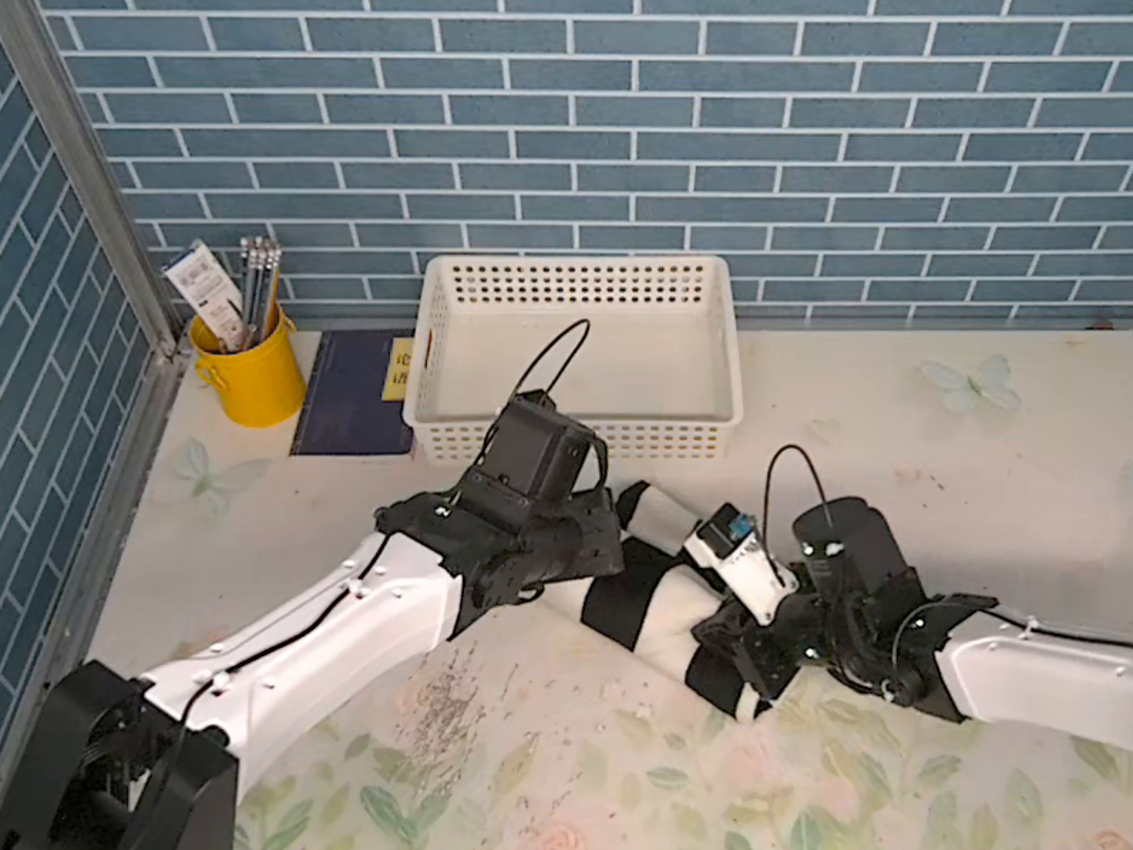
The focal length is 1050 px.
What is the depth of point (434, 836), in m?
0.862
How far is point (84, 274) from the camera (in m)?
1.107
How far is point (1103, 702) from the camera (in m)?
0.553
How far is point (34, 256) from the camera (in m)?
1.005
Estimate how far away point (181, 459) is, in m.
1.114
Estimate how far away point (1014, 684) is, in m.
0.616
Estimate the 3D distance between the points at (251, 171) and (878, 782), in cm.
86.1
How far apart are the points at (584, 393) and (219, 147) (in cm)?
45.8
